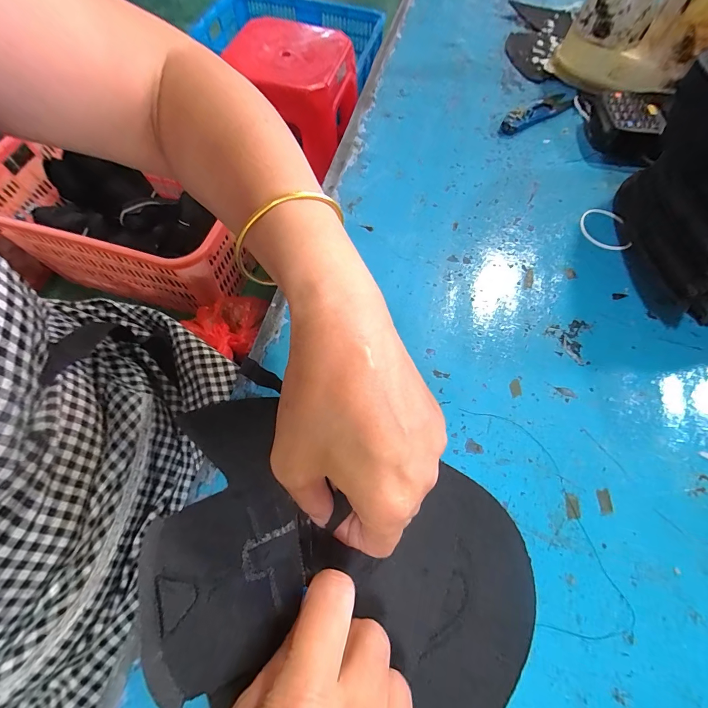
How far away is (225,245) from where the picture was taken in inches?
35.38

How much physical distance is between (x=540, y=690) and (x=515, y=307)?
9.08 inches

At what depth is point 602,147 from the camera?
1.161 feet

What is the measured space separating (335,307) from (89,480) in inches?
9.15

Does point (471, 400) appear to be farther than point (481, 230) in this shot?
No

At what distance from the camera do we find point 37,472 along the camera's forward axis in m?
0.21

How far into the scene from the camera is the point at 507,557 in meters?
0.20

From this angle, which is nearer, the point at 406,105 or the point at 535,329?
the point at 535,329

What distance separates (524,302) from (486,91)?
283 mm

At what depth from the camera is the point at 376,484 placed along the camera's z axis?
14.4 centimetres

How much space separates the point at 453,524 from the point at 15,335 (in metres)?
0.26

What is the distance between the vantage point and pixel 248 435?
222 mm

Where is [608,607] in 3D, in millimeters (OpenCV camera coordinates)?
(140, 139, 191)

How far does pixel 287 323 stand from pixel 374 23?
1433 mm

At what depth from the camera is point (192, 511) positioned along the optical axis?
0.676 ft

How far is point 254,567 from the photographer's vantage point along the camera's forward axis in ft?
0.62

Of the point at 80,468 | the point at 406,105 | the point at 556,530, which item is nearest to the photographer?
the point at 556,530

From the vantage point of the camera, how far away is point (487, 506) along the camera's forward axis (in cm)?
21.0

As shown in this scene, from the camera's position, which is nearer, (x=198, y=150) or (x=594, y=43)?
(x=198, y=150)

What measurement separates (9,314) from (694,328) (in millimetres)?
446

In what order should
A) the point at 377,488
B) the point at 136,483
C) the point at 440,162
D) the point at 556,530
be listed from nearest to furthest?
the point at 377,488
the point at 556,530
the point at 136,483
the point at 440,162

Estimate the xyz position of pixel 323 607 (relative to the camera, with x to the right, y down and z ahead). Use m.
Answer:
(-0.012, 0.101, 0.139)

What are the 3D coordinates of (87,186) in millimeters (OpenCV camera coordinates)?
(-809, -511, 1064)
